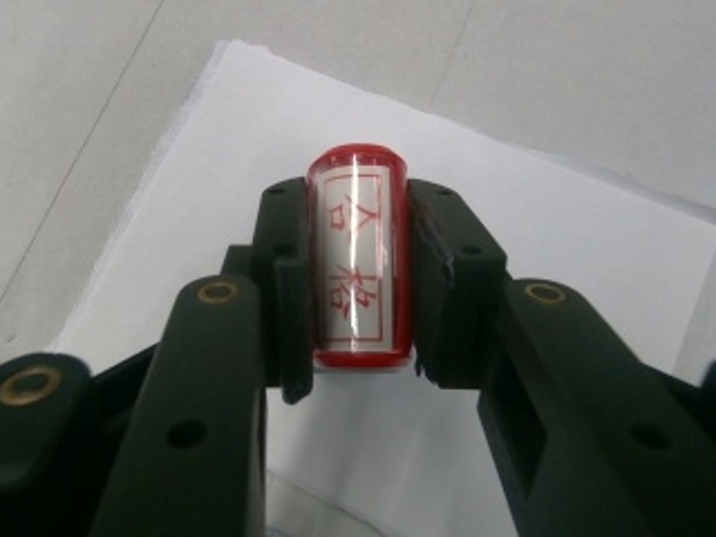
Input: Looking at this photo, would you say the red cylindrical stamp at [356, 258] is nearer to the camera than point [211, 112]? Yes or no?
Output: yes
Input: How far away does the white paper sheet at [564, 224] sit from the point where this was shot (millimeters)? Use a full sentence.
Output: The distance from the camera to the white paper sheet at [564, 224] is 138 mm.
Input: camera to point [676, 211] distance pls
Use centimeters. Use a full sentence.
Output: Along the camera's viewing axis, point [676, 211] is 14.1 cm out.
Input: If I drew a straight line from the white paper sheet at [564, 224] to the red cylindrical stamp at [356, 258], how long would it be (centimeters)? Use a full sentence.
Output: The distance of the white paper sheet at [564, 224] from the red cylindrical stamp at [356, 258] is about 6.8 cm.
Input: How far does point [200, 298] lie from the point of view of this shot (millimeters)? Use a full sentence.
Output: Measured from the camera, point [200, 298] is 76 mm away.
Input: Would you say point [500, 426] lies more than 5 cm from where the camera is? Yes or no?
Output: yes
